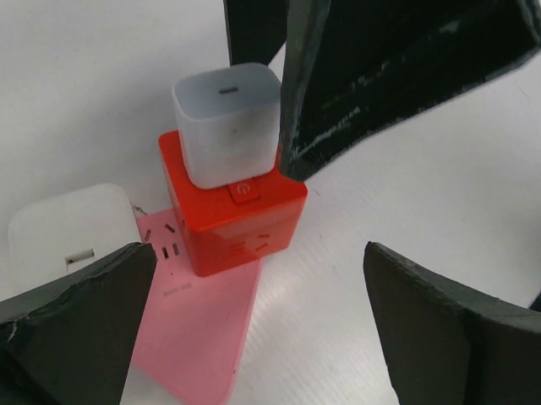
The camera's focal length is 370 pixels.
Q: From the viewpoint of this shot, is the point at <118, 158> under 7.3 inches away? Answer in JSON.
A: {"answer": false}
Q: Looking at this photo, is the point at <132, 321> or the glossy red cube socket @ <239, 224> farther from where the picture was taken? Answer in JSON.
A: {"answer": "glossy red cube socket @ <239, 224>"}
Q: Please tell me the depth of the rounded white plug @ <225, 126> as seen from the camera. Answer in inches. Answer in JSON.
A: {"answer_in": 5.6}
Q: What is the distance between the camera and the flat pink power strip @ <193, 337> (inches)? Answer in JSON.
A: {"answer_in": 7.4}
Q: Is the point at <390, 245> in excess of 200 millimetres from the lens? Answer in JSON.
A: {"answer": true}
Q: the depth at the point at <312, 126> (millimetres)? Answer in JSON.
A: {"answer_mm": 114}
